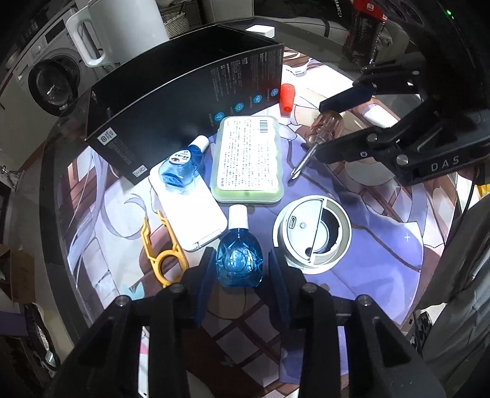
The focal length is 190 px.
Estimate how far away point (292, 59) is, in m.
0.225
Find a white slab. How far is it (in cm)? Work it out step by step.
Position in the image: (190, 211)
Endpoints: (164, 214), (209, 189)
Size in pixels = sqrt((209 - 164)^2 + (214 - 189)^2) = 51 px
True size ≈ 4.1 cm
Depth = focal length * true size / size in pixels = 190 * 4.1 / 51 = 15.3 cm
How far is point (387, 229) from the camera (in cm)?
12.8
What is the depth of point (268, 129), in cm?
14.8
